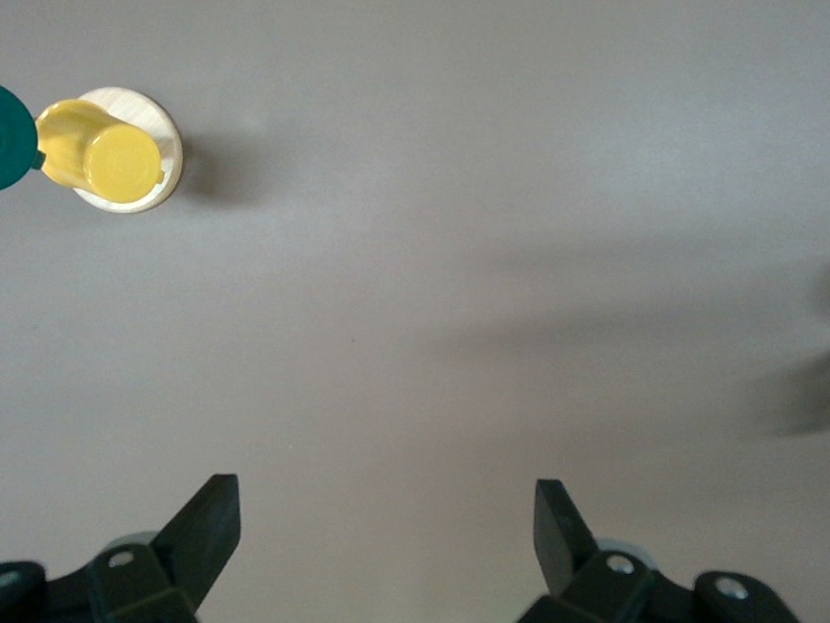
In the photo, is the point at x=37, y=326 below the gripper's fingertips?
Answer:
no
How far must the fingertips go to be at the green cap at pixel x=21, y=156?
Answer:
31.5 cm
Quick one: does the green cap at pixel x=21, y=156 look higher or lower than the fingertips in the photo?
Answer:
higher
